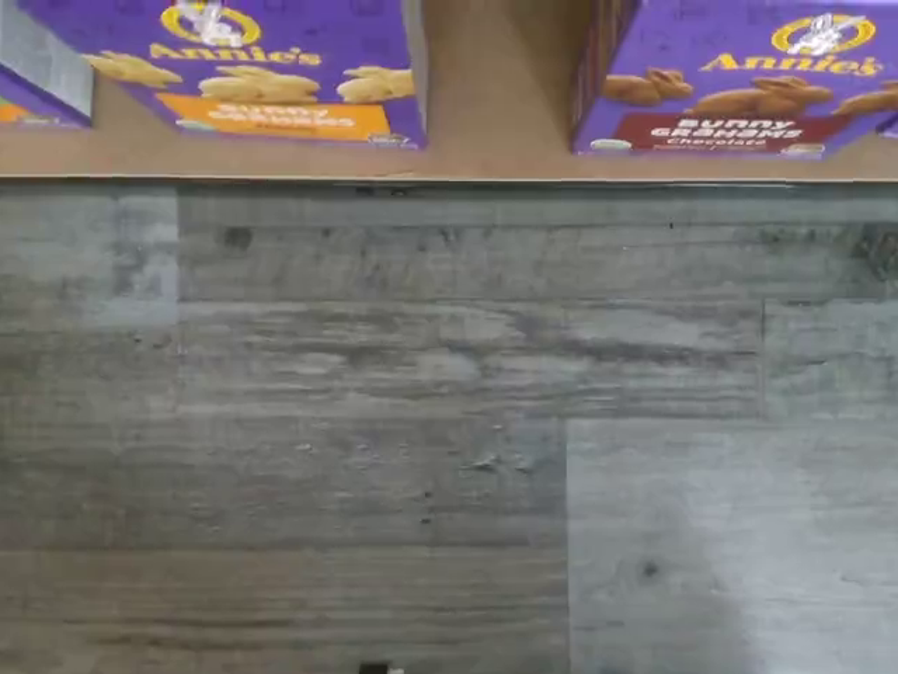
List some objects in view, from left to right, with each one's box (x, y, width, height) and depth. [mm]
- purple cracker box: [0, 0, 94, 128]; 418 mm
- purple cracker box: [18, 0, 410, 149]; 345 mm
- purple cracker box: [574, 0, 324, 159]; 342 mm

